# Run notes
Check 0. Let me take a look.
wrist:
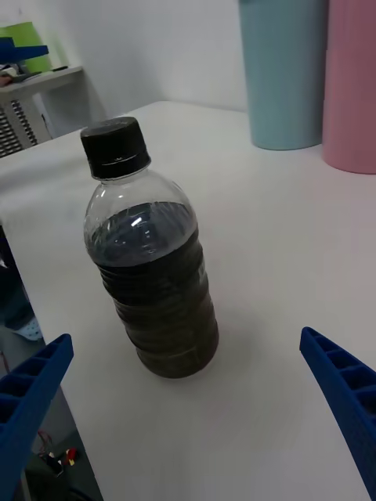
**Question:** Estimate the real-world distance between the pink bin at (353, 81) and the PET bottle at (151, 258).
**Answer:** 375 millimetres

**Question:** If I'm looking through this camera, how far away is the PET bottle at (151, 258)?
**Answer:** 168 millimetres

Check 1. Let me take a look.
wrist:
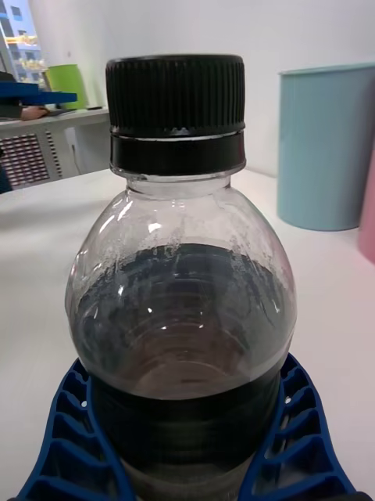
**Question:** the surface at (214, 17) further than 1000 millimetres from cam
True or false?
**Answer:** false

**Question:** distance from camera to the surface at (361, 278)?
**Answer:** 367 millimetres

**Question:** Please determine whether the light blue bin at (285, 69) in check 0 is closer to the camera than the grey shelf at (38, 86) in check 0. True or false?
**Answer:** true

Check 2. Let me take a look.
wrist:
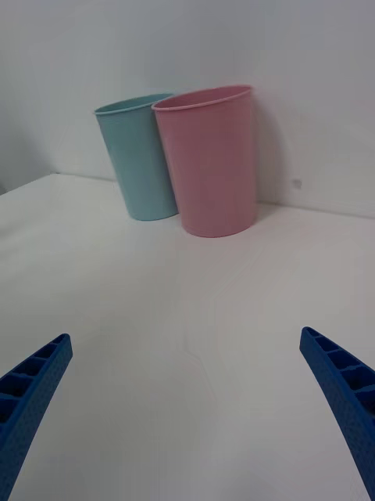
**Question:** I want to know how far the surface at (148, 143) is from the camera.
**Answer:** 561 millimetres

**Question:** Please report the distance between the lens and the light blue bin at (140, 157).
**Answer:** 575 millimetres

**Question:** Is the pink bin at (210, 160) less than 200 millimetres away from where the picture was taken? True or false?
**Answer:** false

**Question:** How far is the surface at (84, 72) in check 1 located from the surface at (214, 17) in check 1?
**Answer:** 1313 millimetres

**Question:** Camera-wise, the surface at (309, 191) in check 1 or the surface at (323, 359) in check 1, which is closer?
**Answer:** the surface at (323, 359) in check 1

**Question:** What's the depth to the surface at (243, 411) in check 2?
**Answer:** 287 millimetres

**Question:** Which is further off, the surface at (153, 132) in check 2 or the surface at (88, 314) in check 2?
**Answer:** the surface at (153, 132) in check 2

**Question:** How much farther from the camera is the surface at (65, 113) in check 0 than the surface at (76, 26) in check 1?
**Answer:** 516 millimetres

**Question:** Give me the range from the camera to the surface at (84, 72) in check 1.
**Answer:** 1768 millimetres

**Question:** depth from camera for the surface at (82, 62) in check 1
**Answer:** 1747 millimetres

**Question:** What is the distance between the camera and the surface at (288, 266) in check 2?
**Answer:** 449 millimetres

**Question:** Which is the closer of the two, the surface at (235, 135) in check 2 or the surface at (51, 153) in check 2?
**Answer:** the surface at (235, 135) in check 2

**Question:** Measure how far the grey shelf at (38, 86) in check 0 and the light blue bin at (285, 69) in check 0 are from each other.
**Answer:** 1469 millimetres

